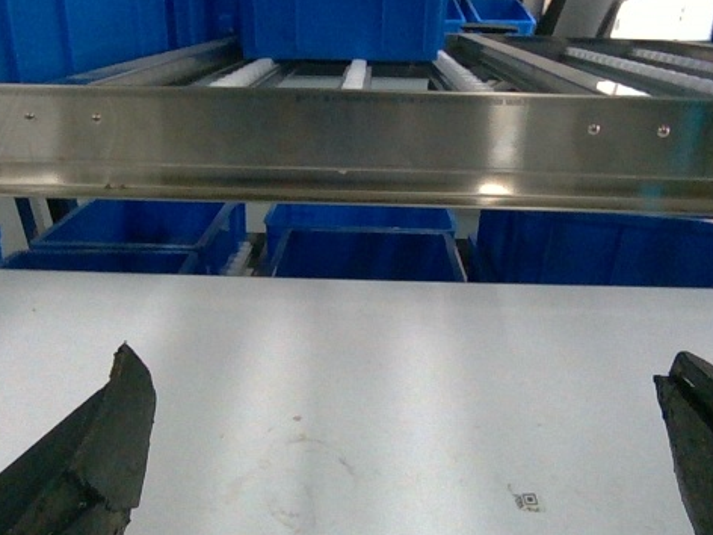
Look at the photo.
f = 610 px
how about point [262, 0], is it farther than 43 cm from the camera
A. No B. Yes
B. Yes
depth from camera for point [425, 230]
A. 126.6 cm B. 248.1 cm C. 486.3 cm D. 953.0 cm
A. 126.6 cm
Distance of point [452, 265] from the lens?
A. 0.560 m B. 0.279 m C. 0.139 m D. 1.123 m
D. 1.123 m
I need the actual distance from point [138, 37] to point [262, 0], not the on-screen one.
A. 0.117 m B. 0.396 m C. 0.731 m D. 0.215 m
D. 0.215 m
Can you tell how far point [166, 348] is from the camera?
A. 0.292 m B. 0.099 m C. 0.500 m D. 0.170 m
C. 0.500 m
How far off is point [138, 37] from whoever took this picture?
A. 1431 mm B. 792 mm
B. 792 mm
